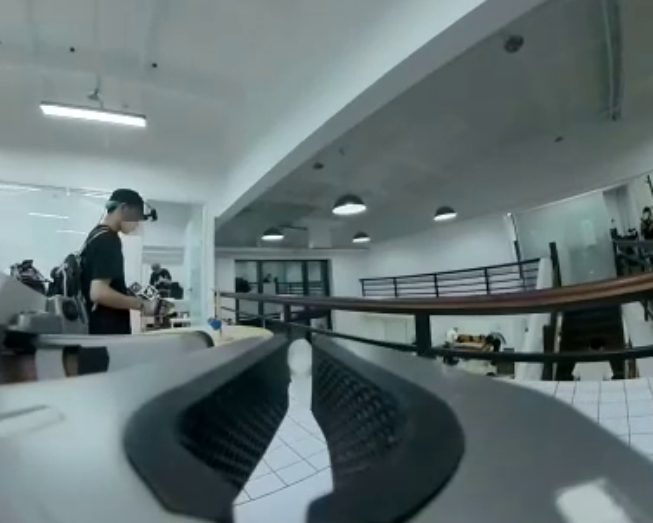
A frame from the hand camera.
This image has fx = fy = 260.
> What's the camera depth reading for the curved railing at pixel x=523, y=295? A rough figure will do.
0.8 meters
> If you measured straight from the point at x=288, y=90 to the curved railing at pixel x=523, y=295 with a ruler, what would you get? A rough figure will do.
2.1 meters
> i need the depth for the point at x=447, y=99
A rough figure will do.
2.5 meters
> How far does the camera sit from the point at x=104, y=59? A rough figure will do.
1.7 meters
